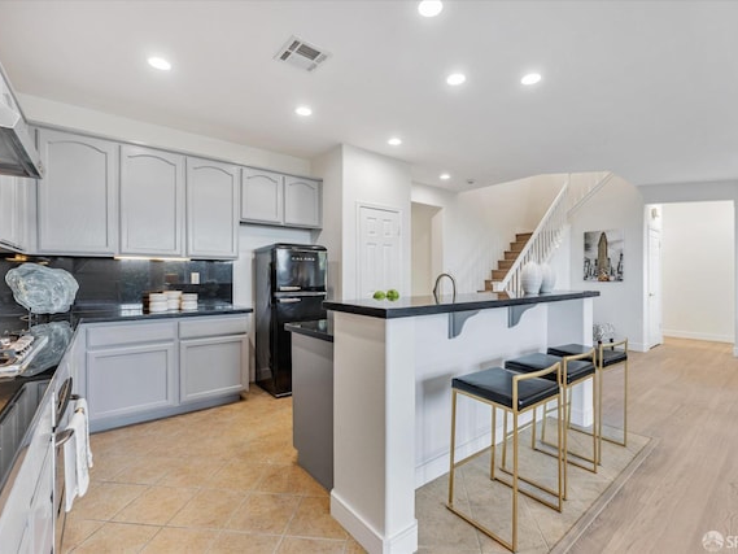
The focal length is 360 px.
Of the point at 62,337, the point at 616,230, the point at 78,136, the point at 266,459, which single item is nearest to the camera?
the point at 62,337

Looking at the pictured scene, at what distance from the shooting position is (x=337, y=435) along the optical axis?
189cm

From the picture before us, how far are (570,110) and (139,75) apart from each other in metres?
3.53

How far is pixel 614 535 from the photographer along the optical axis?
1727 millimetres

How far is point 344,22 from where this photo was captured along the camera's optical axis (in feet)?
7.02

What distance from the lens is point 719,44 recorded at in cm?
228

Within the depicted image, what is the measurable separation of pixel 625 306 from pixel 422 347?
18.9 ft

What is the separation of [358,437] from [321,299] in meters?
2.37

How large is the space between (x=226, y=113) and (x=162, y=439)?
2805 mm

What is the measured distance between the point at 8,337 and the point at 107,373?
1130mm

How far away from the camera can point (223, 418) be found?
10.6 ft

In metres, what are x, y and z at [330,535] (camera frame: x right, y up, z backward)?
(-0.19, -1.24, -1.76)

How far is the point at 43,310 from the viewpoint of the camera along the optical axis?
8.94 ft

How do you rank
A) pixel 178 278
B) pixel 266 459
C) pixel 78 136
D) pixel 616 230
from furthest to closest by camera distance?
pixel 616 230 → pixel 178 278 → pixel 78 136 → pixel 266 459

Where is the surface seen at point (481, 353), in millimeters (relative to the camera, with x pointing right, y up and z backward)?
(781, -527, -2507)

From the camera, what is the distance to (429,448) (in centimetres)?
225

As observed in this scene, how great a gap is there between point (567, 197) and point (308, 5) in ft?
20.2

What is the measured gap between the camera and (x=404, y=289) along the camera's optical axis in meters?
4.74

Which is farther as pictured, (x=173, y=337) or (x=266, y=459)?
(x=173, y=337)

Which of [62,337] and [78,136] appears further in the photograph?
[78,136]

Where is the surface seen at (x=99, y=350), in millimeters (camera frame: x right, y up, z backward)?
(-2059, -564, -2824)

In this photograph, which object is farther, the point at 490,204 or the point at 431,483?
the point at 490,204

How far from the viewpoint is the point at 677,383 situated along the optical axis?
13.8ft
